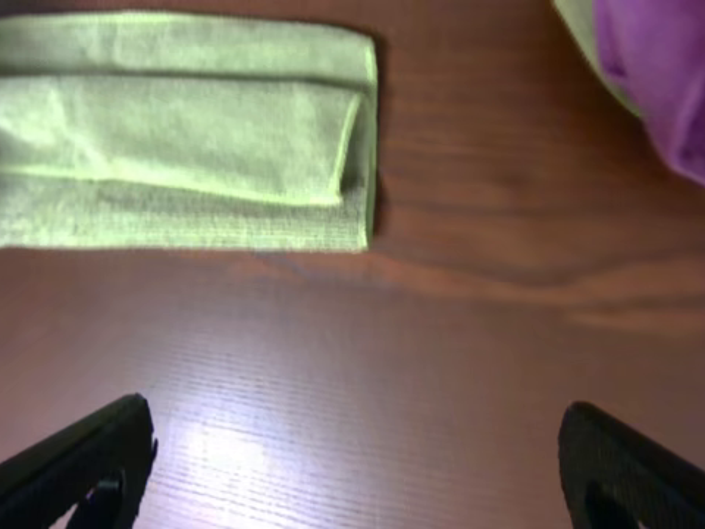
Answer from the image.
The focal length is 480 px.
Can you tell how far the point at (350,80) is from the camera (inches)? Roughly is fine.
10 inches
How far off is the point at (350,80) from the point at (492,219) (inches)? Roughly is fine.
4 inches
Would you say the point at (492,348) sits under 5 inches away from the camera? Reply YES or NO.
NO
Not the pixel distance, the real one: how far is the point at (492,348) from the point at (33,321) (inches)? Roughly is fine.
11 inches
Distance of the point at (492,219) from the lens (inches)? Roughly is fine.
10 inches
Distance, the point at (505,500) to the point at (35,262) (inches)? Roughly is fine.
12 inches
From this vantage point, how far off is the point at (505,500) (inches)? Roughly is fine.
10 inches
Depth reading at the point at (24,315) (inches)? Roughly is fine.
11 inches
